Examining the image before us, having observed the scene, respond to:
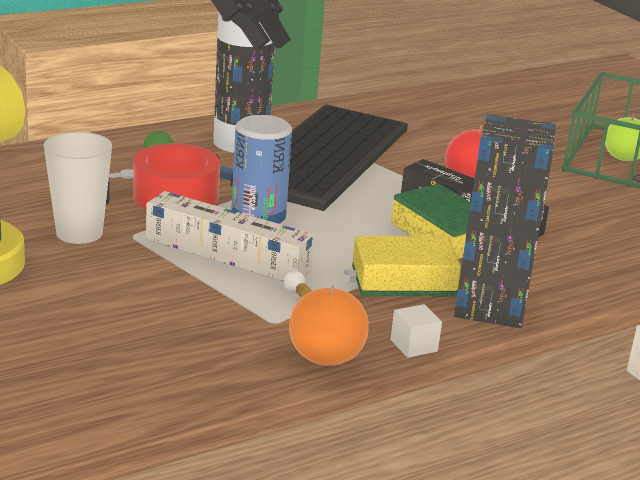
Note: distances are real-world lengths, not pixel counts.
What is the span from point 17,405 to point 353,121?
76.7 centimetres

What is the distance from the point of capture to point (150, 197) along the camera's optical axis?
1.46 metres

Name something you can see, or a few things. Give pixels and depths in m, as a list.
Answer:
- sponge [405, 266]: 1.321 m
- bulb [296, 283]: 1.310 m

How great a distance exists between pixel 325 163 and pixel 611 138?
0.41m

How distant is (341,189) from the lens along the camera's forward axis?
60.84 inches

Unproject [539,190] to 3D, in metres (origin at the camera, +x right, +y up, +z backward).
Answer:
(0.219, 0.049, -1.225)

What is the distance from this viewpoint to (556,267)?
1427mm

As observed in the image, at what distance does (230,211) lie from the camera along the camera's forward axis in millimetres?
1382

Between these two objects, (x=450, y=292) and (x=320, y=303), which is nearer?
(x=320, y=303)

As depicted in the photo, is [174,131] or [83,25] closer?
[174,131]

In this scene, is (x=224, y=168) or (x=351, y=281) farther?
(x=224, y=168)

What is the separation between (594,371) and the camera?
2.79 m

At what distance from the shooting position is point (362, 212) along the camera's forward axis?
4.964ft

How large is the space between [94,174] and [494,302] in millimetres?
457

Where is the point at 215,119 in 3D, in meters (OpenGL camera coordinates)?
(-0.141, 0.162, -1.650)

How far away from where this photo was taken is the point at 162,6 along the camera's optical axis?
3.53m

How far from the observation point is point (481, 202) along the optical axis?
4.079 ft

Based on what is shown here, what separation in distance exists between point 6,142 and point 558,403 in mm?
1687
